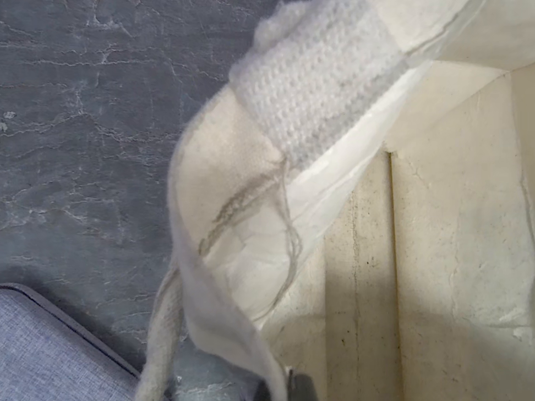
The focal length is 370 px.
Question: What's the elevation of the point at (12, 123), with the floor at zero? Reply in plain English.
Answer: It's 0.0 centimeters up.

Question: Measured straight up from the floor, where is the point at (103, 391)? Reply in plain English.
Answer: It's 3.7 centimeters up.

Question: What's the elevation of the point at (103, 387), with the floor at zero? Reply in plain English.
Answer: It's 3.7 centimeters up.

